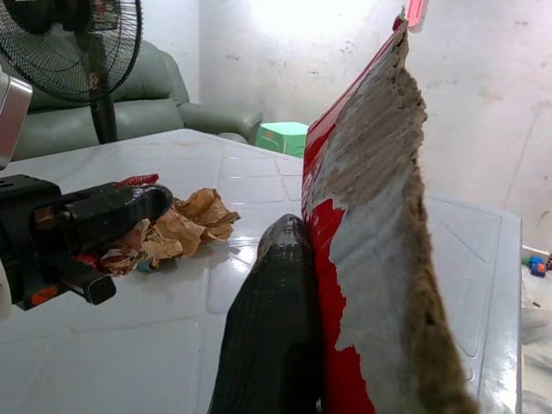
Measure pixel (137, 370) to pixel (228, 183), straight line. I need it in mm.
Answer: I'd say 384 mm.
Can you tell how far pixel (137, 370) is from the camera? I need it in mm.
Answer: It's 252 mm away.
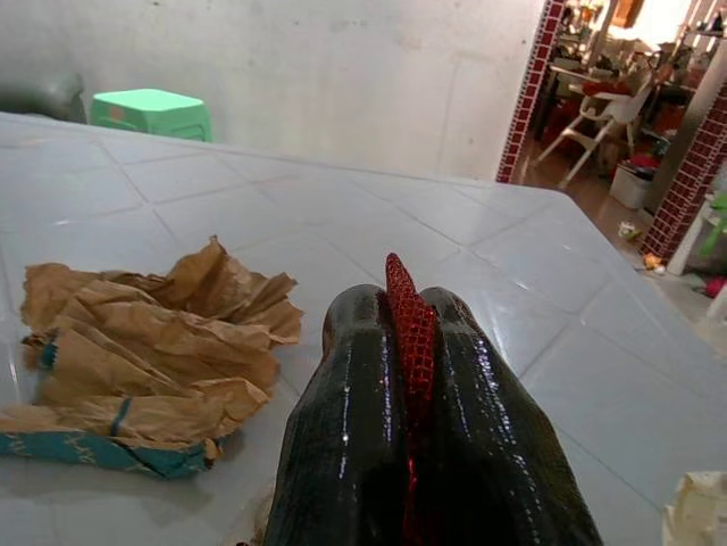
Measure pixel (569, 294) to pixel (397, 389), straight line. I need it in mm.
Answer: I'd say 368 mm.
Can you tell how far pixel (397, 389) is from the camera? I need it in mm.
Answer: It's 61 mm away.
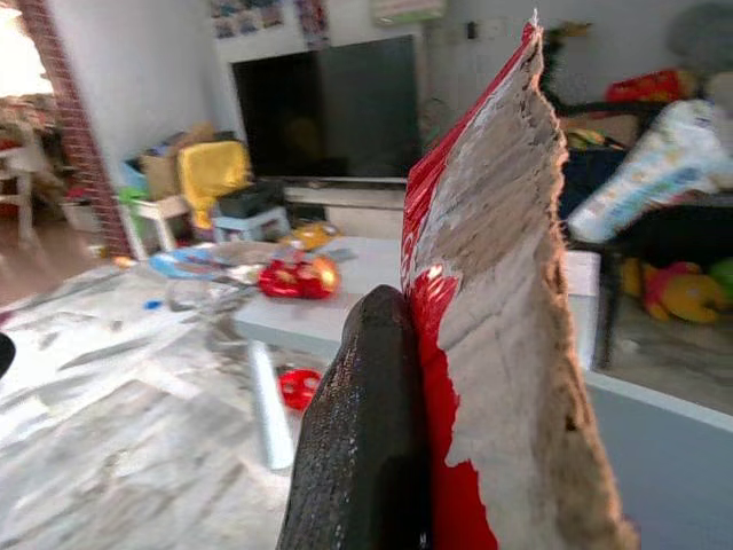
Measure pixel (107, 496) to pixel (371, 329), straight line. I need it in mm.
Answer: I'd say 1443 mm.
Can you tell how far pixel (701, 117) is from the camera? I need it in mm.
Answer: It's 1148 mm away.
